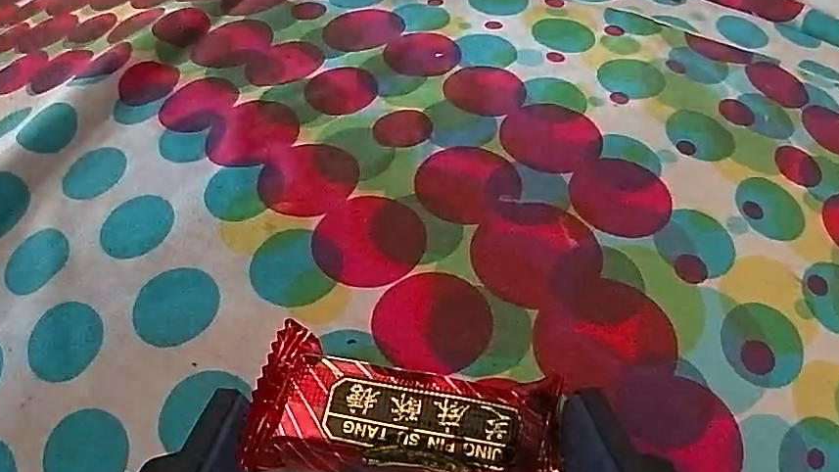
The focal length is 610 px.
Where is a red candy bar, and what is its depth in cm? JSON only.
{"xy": [458, 437], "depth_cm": 11.0}
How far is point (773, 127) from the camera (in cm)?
17.1
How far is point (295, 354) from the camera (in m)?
0.12
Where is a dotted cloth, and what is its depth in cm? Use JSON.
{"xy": [828, 291], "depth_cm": 13.3}
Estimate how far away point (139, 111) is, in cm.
19.3
